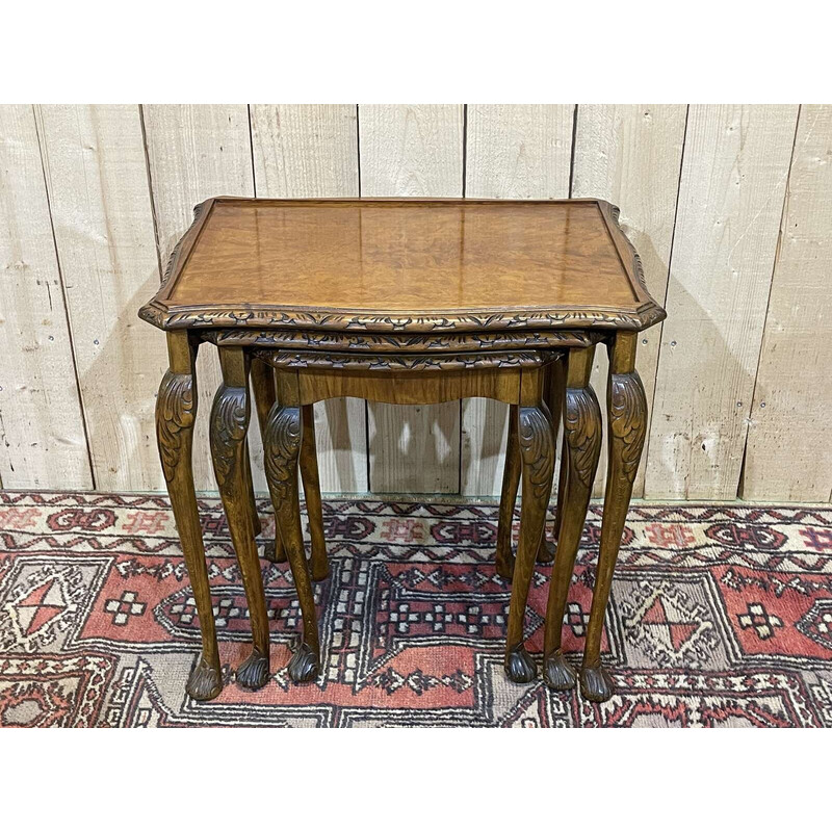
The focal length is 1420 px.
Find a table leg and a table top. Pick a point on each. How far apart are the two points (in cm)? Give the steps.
Table leg: at (184, 497), depth ~ 164.2 cm
Table top: at (401, 267), depth ~ 161.1 cm
Gap across the image ~ 36.4 cm
Depth gap = 164.2 - 161.1 = 3.1 cm
Straight-line distance = sqrt(gap across the image**2 + depth gap**2) = sqrt(36.4**2 + 3.1**2) = 36.5 cm
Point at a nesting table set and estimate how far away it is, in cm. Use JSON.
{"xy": [403, 351], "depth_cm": 152.6}
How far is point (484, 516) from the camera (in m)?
2.09
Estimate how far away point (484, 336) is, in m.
1.52
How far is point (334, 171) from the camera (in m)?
1.91
